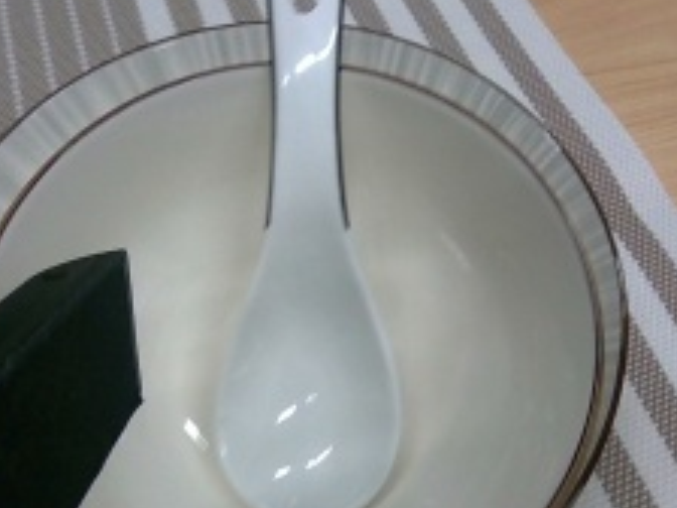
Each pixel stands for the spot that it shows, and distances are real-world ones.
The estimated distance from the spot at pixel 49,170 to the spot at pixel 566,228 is 4 inches.
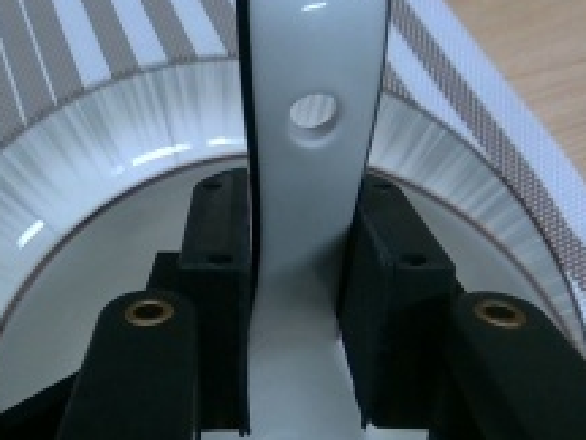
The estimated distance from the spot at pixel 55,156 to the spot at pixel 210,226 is 4 inches.
